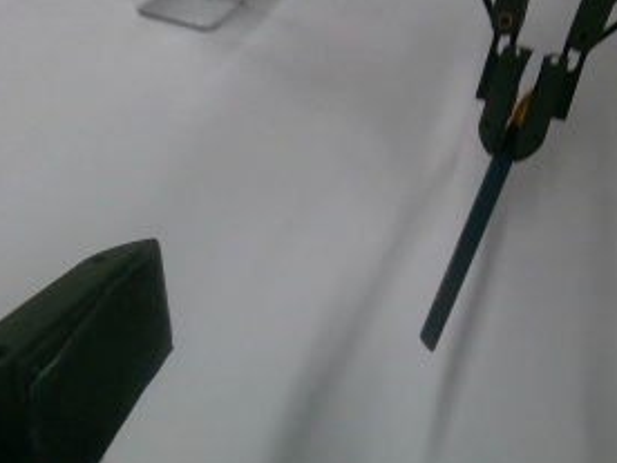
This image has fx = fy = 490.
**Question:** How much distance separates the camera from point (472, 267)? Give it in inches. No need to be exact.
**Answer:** It's roughly 8 inches from the lens.

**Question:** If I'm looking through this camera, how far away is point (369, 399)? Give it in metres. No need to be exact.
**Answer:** Looks like 0.17 metres.

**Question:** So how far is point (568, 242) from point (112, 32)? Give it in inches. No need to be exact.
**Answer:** Somewhere around 11 inches.

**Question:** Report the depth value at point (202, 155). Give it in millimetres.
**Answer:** Depth: 242 millimetres.

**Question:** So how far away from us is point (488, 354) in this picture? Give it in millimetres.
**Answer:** Roughly 175 millimetres.

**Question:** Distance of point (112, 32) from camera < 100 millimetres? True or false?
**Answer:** False.

